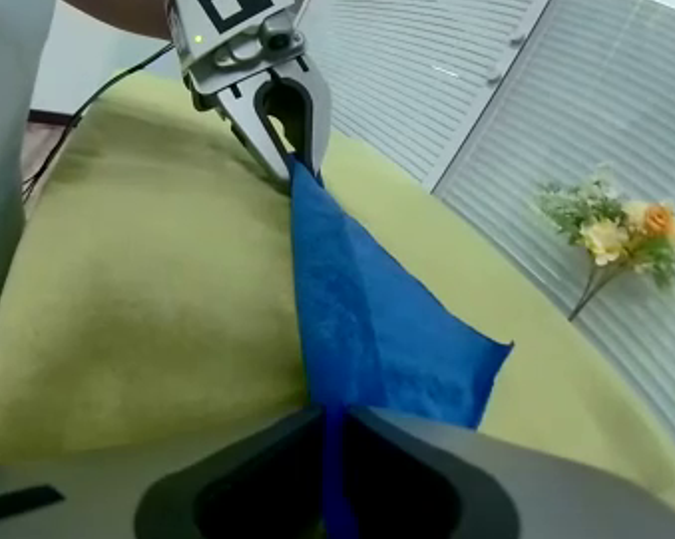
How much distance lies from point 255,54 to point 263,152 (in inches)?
3.20

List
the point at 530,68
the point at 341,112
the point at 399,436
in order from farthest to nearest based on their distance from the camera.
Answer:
the point at 341,112
the point at 530,68
the point at 399,436

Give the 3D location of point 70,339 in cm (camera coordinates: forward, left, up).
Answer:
(8.5, 9.5, -2.6)

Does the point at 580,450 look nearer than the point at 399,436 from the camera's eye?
No

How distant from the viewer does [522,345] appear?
261mm

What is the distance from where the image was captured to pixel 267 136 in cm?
23.6

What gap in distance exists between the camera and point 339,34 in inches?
36.03

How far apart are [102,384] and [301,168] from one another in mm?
214

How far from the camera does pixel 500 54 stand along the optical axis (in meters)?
0.488

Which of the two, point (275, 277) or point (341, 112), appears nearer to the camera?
point (275, 277)

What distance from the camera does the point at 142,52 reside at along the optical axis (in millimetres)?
1467

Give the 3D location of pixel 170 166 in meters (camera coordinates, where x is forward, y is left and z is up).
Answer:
(0.209, 0.132, 0.081)

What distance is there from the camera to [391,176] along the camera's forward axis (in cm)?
56.0

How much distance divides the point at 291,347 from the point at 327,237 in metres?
0.073

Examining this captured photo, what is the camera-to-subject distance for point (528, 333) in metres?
0.289

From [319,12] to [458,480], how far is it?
1.482 meters

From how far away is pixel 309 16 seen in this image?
1.070m

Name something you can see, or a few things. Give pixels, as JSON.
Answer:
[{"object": "towel", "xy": [375, 307]}]
